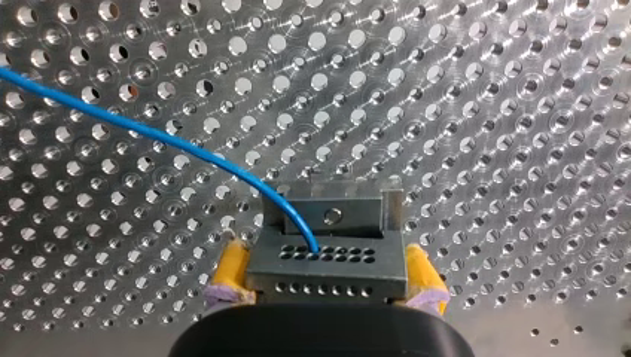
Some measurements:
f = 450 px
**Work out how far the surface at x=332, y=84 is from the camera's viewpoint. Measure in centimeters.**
23.7

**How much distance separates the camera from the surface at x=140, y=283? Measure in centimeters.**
29.2

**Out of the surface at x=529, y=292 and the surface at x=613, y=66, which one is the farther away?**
surface at x=529, y=292

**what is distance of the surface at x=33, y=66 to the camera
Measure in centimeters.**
22.9

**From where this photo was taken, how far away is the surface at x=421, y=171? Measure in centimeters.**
26.1

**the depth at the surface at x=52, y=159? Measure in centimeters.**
25.2

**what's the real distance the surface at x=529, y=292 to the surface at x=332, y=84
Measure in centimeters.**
19.3

